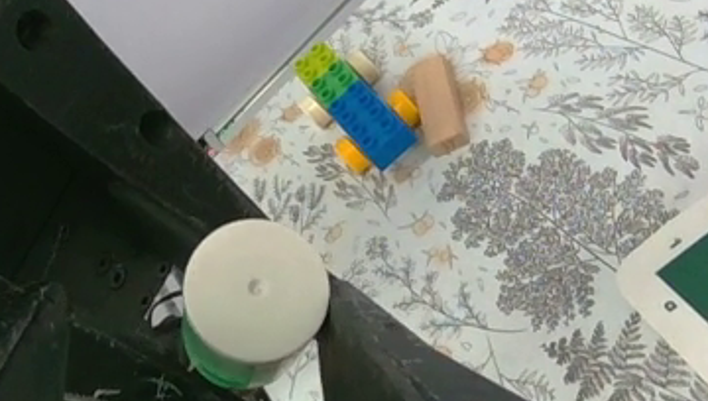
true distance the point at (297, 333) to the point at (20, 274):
7.3 cm
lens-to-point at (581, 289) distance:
49.3 cm
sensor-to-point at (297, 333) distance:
13.6 cm
